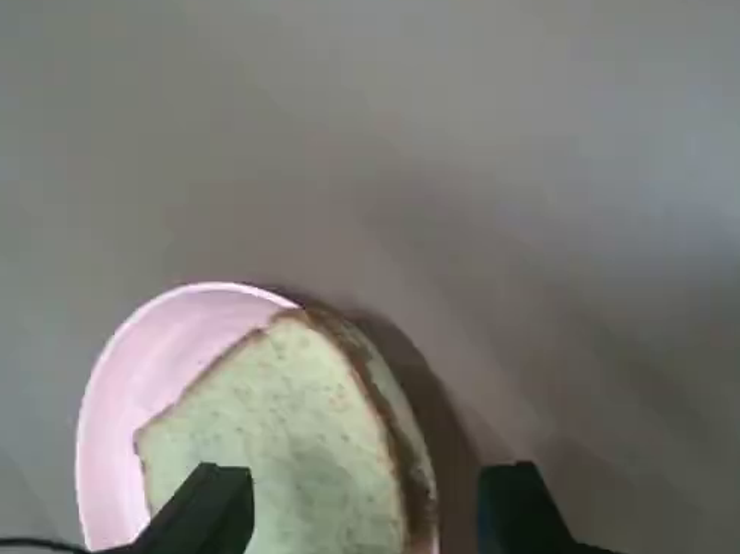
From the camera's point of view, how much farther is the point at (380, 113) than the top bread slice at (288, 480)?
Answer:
about 0.040 m
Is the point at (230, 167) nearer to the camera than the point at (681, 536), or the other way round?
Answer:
the point at (681, 536)
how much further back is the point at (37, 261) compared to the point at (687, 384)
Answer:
about 0.174 m
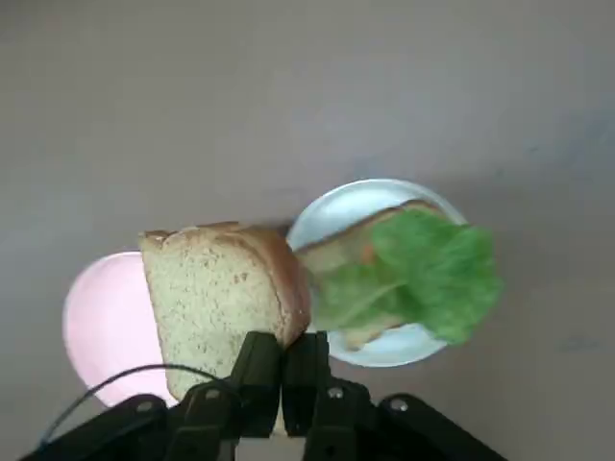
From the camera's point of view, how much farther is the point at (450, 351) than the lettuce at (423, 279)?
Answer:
about 0.052 m
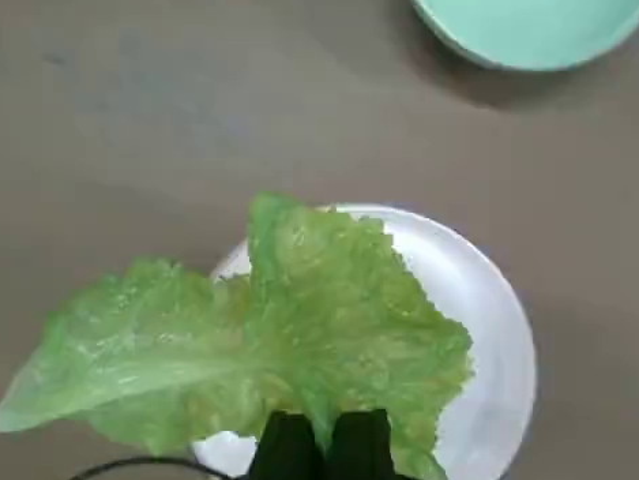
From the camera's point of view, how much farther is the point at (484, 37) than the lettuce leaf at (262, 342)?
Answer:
about 0.095 m
